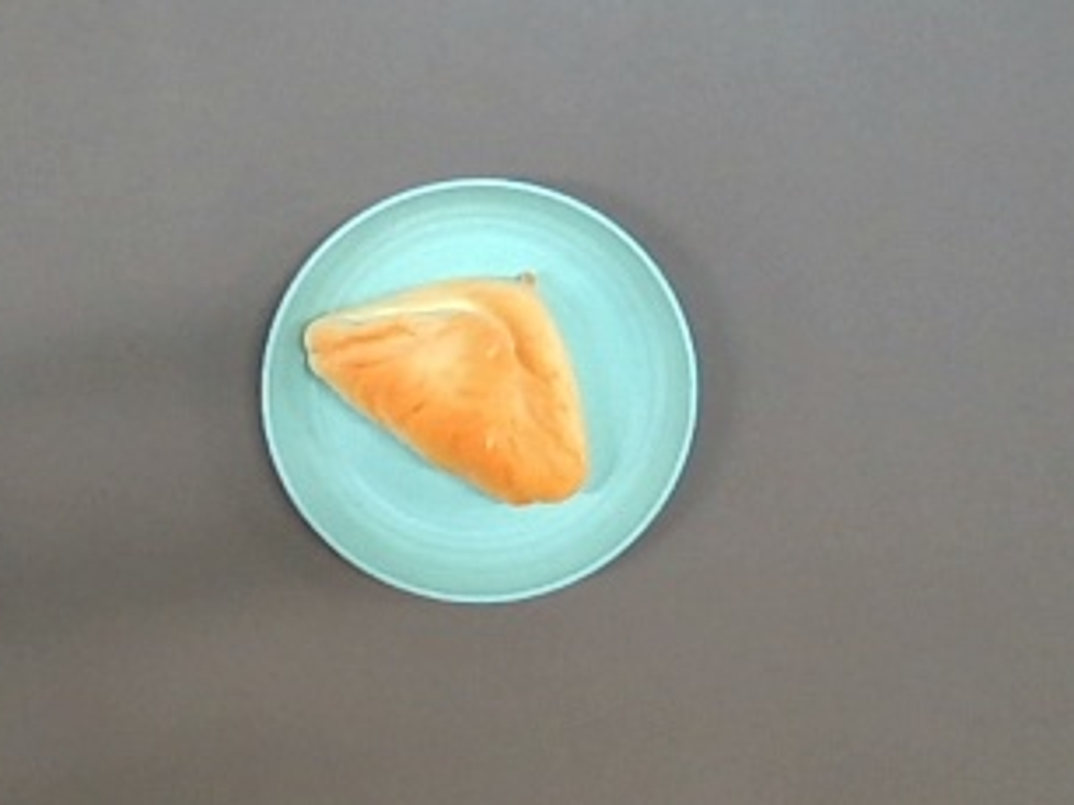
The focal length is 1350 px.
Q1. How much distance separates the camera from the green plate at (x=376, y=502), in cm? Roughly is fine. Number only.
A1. 64

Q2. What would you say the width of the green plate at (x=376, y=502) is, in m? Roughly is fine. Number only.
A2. 0.20

